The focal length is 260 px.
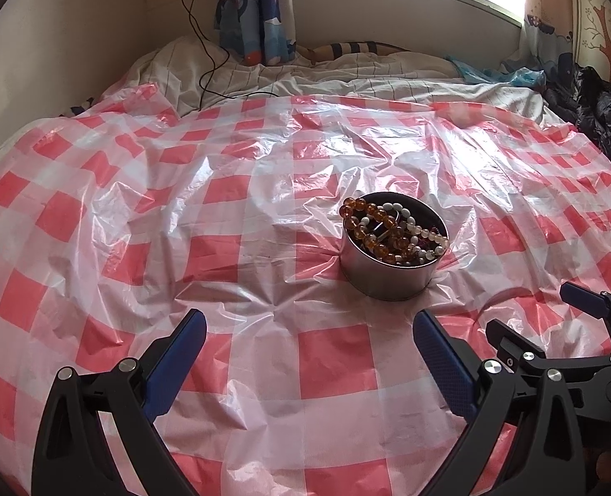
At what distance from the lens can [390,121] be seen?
456 millimetres

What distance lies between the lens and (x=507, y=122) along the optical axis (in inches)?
18.08

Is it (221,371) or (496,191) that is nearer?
(221,371)

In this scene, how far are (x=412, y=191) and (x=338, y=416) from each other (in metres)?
0.274

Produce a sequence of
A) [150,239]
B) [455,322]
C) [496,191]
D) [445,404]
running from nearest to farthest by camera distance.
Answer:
[445,404], [455,322], [150,239], [496,191]

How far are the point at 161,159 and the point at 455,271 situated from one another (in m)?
0.441

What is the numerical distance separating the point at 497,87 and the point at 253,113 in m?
0.802

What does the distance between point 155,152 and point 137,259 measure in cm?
22.8

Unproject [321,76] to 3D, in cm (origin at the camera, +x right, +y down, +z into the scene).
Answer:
(4.8, -51.6, 65.1)

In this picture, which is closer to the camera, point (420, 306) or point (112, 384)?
point (112, 384)

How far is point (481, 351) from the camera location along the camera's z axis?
6.62 inches

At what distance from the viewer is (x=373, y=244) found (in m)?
0.207

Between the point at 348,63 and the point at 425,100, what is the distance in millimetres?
326

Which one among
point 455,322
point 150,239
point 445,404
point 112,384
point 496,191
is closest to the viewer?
point 112,384

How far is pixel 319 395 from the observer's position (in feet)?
0.535

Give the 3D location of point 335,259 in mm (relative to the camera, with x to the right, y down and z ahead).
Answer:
(29, 11, 249)

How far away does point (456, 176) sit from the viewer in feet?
1.068

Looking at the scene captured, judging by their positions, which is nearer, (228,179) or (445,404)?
(445,404)

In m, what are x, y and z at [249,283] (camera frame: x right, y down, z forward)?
(-0.051, 0.033, 0.232)

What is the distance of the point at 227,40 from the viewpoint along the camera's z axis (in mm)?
640

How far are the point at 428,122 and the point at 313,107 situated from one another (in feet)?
0.818

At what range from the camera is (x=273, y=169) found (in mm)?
343

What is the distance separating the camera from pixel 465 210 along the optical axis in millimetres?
270
